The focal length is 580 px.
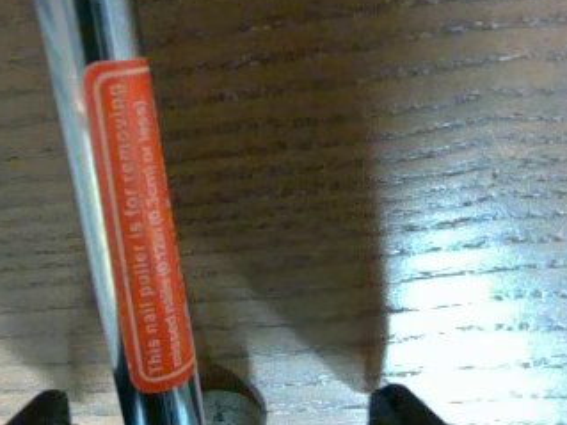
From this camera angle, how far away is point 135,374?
6.1 centimetres

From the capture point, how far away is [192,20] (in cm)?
7.6

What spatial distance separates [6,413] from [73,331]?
2.5 centimetres

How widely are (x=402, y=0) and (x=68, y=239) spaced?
0.199 ft

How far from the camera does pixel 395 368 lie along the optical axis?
0.102 metres

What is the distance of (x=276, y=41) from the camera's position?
7.7 centimetres

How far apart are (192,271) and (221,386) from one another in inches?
0.96

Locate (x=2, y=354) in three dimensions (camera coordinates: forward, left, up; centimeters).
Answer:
(10.0, 5.0, -2.6)

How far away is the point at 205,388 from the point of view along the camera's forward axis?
104mm

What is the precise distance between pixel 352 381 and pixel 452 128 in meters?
0.048

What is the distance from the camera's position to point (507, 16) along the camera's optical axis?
0.253ft

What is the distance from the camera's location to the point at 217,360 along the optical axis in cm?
10.1

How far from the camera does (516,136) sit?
0.084m

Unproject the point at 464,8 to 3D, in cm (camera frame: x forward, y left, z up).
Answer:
(7.6, -2.3, 2.7)

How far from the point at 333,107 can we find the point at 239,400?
0.176 feet

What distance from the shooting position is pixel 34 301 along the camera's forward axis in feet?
0.311

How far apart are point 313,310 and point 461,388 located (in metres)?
0.031

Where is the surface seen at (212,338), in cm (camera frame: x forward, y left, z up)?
(9.9, 1.2, -2.2)
